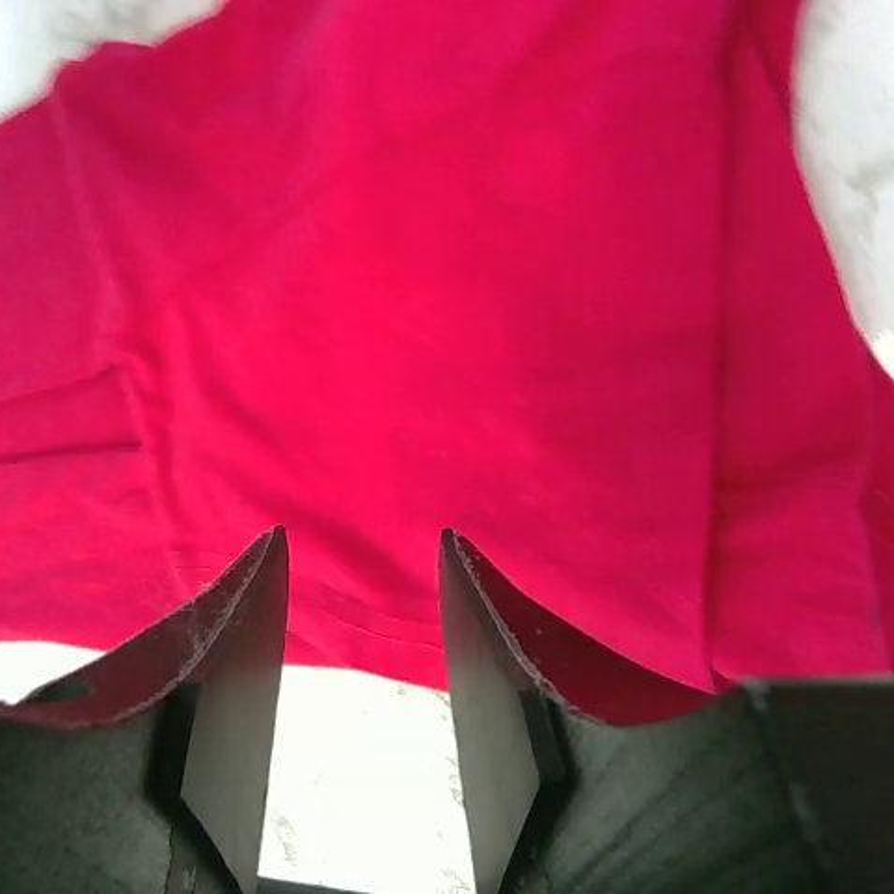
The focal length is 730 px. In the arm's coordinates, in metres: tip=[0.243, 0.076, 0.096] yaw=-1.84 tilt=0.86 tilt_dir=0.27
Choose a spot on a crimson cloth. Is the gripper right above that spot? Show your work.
Crimson cloth: at (367, 278)
Spot straight below the gripper: (496, 483)
Error right in the picture ≈ -0.040 m
Error up in the picture ≈ 0.059 m
Picture right, in the arm's axes = (cos(yaw), sin(yaw)) = (cos(-1.84), sin(-1.84)) = (-0.266, -0.964)
Picture up, in the arm's axes = (-sin(yaw), cos(yaw)) = (0.964, -0.266)
Move = error right · picture right + error up · picture up = -0.040 · (-0.266, -0.964) + 0.059 · (0.964, -0.266) = (0.068, 0.023) m
Target = tip + move = (0.243, 0.076) + (0.068, 0.023) = (0.311, 0.099) m
Distance to move = √(0.068² + 0.023²) = 0.072 m
Lined up (within 0.02 m)? 0.072 ≥ 0.02, so no
